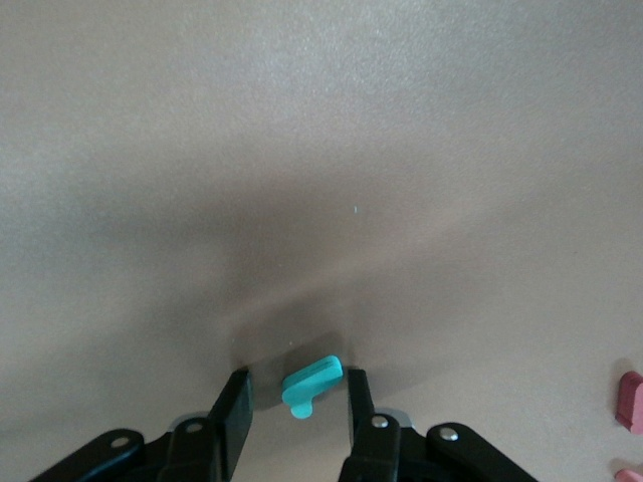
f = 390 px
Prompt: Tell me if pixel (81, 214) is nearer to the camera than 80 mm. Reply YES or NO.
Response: NO.

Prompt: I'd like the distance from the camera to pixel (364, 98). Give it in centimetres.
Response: 13.0 cm.

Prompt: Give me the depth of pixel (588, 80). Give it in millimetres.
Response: Its depth is about 135 mm.

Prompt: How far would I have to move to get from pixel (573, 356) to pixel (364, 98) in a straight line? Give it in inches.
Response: About 5.6 in, straight-line.

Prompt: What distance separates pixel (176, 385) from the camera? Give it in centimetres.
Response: Pixel (176, 385) sits about 15.4 cm away.

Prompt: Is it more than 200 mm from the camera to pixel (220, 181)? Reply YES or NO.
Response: NO.

